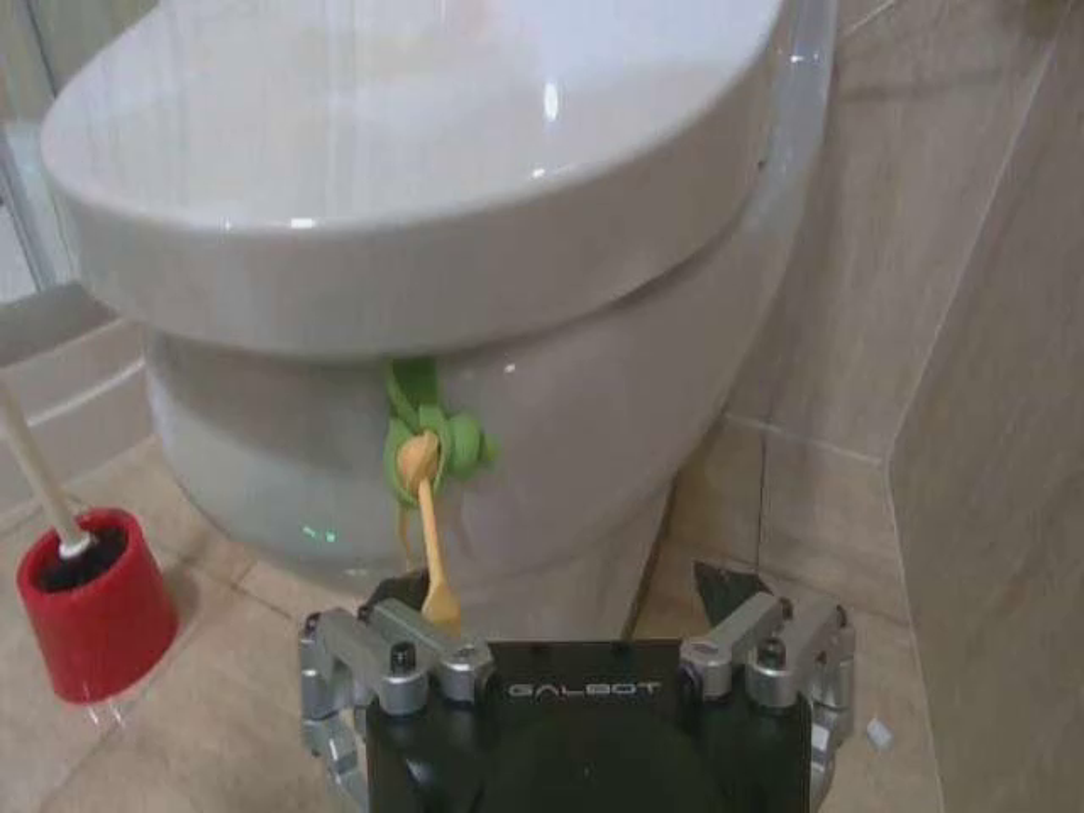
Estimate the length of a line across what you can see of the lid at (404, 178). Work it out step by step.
True size ≈ 31.6 cm
Endpoints: (51, 178), (752, 178)
Size in pixels = 752 - 51 = 701 px
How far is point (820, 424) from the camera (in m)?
0.85
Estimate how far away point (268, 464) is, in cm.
21.8
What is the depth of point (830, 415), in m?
0.84
